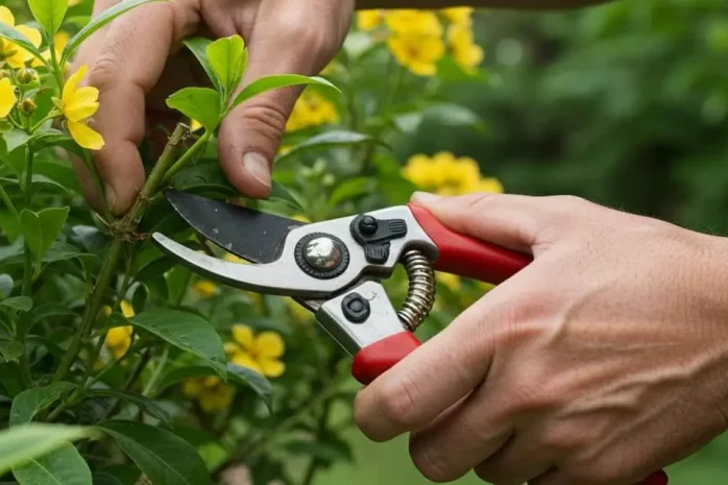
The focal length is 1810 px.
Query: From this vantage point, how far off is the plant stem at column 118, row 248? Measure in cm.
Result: About 63.9 centimetres.
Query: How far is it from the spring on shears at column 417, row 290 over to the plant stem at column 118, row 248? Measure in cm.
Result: About 12.3 centimetres.
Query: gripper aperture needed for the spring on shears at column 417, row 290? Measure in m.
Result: About 0.011 metres.
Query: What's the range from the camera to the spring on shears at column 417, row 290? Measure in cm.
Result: About 69.0 centimetres.
